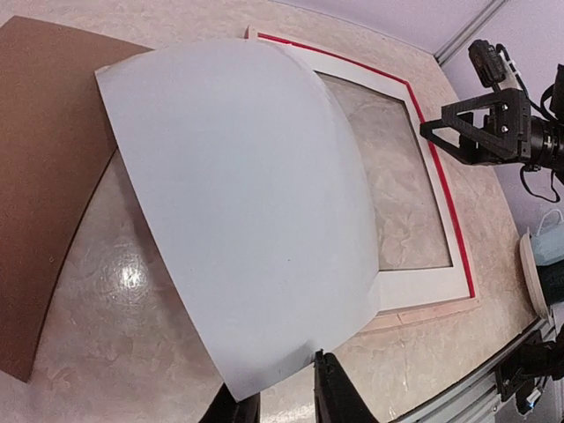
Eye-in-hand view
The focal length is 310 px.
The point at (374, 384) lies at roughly 29 centimeters from the camera.
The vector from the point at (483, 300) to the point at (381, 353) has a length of 24 centimeters.
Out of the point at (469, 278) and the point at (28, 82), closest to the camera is the point at (28, 82).
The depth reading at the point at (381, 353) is 31 centimeters.
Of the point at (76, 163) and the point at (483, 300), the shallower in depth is the point at (76, 163).
